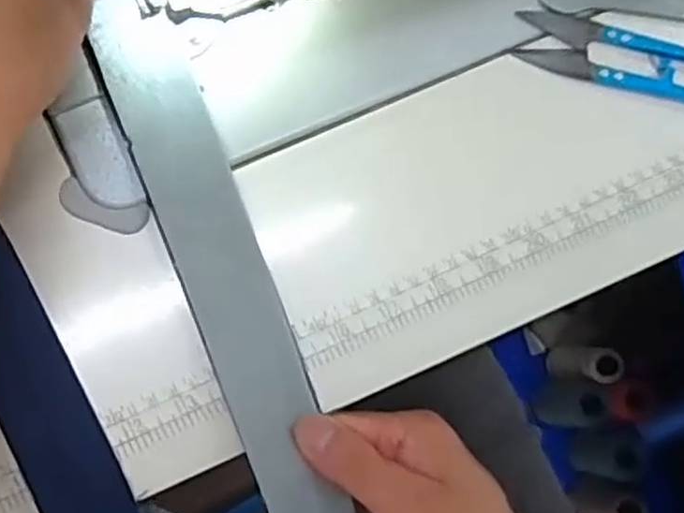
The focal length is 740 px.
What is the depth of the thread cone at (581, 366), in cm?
101.2
